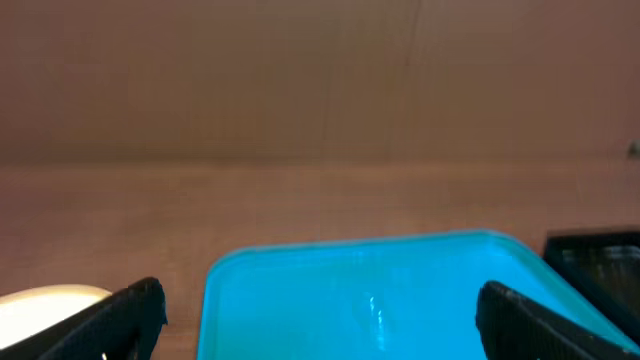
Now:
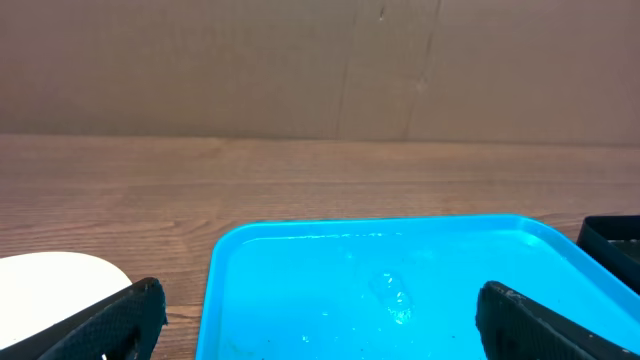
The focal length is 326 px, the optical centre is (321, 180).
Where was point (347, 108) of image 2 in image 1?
[331, 132]
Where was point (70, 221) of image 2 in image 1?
[70, 252]
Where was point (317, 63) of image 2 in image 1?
[301, 92]
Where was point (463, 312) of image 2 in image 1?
[436, 326]
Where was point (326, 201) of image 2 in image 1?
[312, 224]
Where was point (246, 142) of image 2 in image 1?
[235, 167]
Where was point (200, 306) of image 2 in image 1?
[197, 330]
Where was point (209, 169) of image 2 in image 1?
[201, 195]
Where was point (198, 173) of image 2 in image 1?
[190, 200]
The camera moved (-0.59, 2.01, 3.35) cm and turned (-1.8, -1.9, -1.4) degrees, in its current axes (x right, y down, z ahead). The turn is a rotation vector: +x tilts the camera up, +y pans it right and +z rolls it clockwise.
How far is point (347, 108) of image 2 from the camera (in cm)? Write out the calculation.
Match in image 1: (331, 132)
Lens distortion: small
Corrected for the turn = (331, 132) rotated by (1.8, 1.9, 1.4) degrees = (343, 122)
Shift in y = 122 - 108 = 14 px
Pixels from centre = 122 - 180 = -58 px
Depth = (focal length * move down - pixels from centre * move ahead) / shift = (326 * 2.01 - (-58) * 3.35) / 14 = (655.26 - (-194.3)) / 14 = 849.56 / 14 = 60.7 cm
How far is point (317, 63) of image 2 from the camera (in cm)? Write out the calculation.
Match in image 1: (301, 92)
Lens distortion: small
Corrected for the turn = (301, 92) rotated by (1.8, 1.9, 1.4) degrees = (314, 81)
Shift in y = 81 - 63 = 18 px
Pixels from centre = 81 - 180 = -99 px
Depth = (focal length * move down - pixels from centre * move ahead) / shift = (326 * 2.01 - (-99) * 3.35) / 18 = (655.26 - (-331.65)) / 18 = 986.91 / 18 = 54.8 cm
